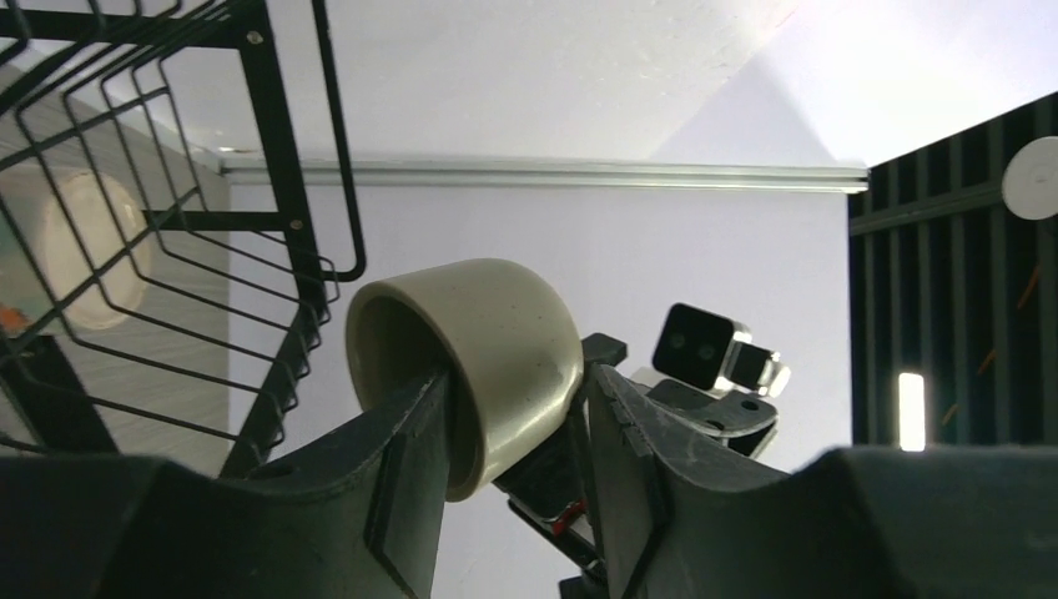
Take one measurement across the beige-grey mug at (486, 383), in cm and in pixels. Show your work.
Physical span ≈ 6.1 cm
Edges: (400, 276), (536, 445)
Apparent span = √((536 − 400)² + (445 − 276)²) = 217 px
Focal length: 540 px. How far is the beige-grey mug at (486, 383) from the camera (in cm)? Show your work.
Depth = focal length × physical span / apparent span = 540 × 6.1 / 217 = 15.2 cm
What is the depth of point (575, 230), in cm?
80.6
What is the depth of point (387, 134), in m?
0.667
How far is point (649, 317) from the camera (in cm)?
81.7
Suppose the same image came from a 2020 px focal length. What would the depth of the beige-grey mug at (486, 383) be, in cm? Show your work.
Depth = focal length × physical span / apparent span = 2020 × 6.1 / 217 = 56.8 cm
